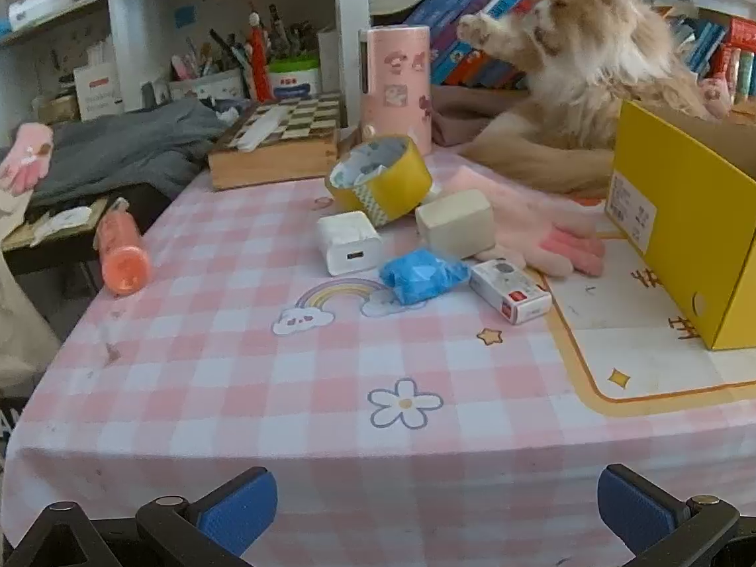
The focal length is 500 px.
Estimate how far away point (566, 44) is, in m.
0.436
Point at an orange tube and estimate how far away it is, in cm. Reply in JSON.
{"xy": [122, 256], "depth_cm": 32.6}
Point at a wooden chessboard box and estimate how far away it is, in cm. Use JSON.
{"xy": [298, 136], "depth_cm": 49.6}
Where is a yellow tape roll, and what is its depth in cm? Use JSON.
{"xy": [383, 179], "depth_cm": 37.5}
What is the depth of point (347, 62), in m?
0.607
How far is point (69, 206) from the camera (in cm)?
46.1
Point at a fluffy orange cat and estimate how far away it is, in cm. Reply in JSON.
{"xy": [593, 47], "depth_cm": 44.0}
